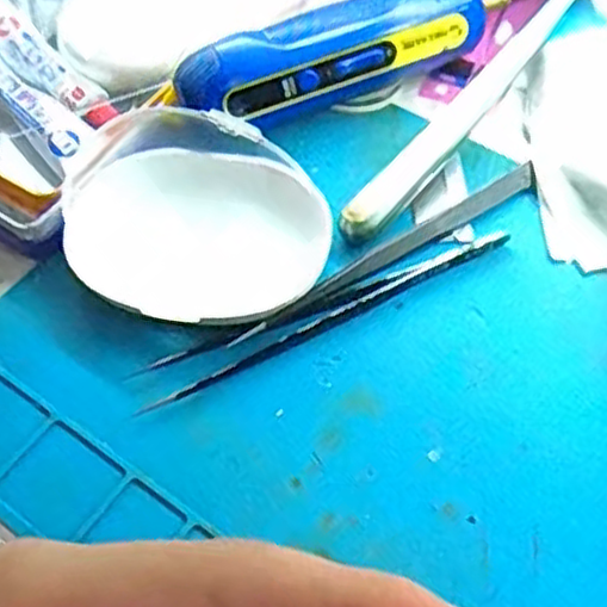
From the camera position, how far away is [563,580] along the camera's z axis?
0.751ft

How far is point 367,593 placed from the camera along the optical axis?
13.2 centimetres

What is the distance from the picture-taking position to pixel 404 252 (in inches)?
10.96

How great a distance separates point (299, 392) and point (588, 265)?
0.10 m

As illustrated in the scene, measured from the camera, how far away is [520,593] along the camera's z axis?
0.748ft

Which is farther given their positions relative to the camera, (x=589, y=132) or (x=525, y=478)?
(x=589, y=132)

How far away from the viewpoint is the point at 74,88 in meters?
0.32

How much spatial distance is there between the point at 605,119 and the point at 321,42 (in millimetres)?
102

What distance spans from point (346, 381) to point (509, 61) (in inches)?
5.15

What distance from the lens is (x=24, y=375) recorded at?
0.891ft

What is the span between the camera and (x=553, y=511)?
0.24m

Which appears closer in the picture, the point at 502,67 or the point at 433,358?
the point at 433,358

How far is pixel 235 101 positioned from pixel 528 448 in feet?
0.49

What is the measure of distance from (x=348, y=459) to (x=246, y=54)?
0.14m

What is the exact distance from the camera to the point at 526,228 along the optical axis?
286 millimetres

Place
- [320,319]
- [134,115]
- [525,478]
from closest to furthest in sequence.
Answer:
1. [525,478]
2. [320,319]
3. [134,115]

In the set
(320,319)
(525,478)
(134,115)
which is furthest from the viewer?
(134,115)

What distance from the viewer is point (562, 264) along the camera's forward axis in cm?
27.9

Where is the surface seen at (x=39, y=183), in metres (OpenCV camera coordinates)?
(-0.094, -0.043, 0.304)

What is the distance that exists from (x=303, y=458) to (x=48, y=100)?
0.538ft

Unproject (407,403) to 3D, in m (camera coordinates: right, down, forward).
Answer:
(0.032, 0.030, 0.258)

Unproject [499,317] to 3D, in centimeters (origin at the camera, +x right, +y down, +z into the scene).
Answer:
(6.3, 0.5, 27.1)

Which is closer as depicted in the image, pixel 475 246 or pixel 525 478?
pixel 525 478
